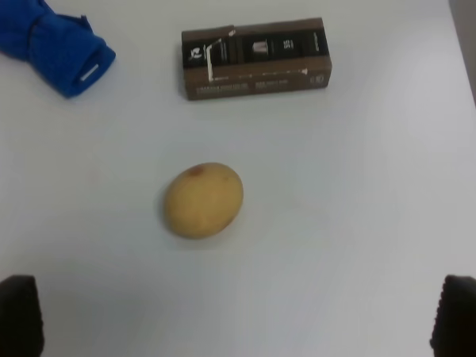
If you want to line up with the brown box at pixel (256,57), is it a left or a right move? right
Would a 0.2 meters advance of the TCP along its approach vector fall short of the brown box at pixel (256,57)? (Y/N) Y
